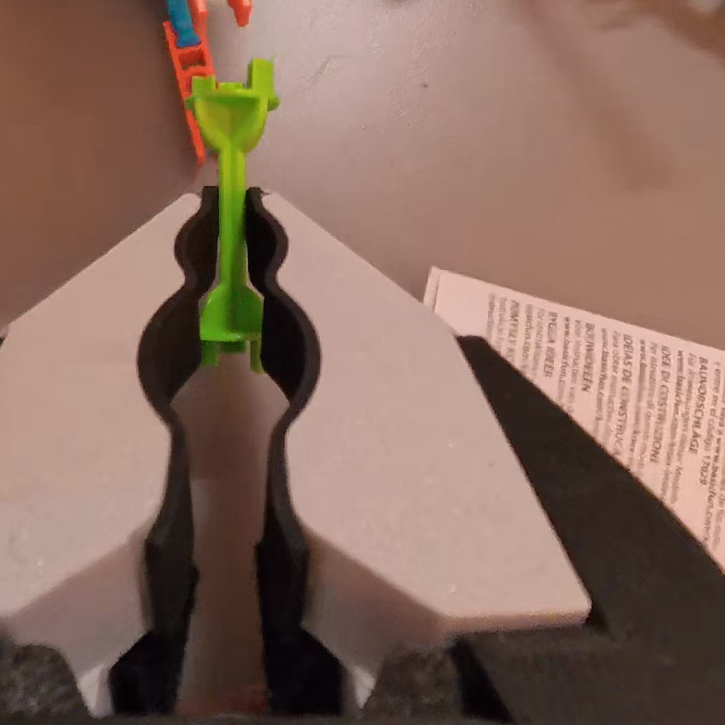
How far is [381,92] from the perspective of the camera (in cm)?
18.9

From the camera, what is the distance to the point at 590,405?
0.573 ft

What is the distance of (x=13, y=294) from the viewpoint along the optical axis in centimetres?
16.4

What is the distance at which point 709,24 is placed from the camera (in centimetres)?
21.2

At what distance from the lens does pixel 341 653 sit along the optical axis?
80mm

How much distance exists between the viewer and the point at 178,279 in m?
0.101

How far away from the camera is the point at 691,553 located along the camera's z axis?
7.9 centimetres

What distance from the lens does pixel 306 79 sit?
185 millimetres
